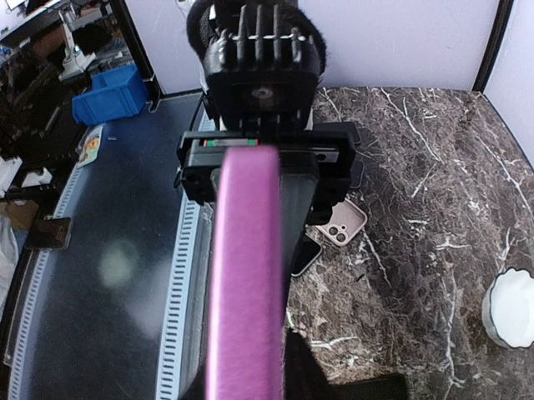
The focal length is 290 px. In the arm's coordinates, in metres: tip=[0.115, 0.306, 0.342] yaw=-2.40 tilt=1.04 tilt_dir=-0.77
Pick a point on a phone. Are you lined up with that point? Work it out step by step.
Phone: pixel (310, 249)
Where the gripper would land if it went straight down: (285, 364)
Error right in the image ~ 0.047 m
Error up in the image ~ 0.182 m
Image right, in the arm's axes = (cos(yaw), sin(yaw)) = (cos(-2.40), sin(-2.40)) = (-0.737, -0.675)
Image up, in the arm's axes = (-sin(yaw), cos(yaw)) = (0.675, -0.737)
Move = error right * image right + error up * image up = 0.047 * (-0.737, -0.675) + 0.182 * (0.675, -0.737) = (0.088, -0.166) m
Target = tip + move = (0.115, 0.306) + (0.088, -0.166) = (0.203, 0.140) m
Distance to move = sqrt(0.088**2 + (-0.166)**2) = 0.188 m
Lined up (within 0.02 m)? 0.188 >= 0.02, so no
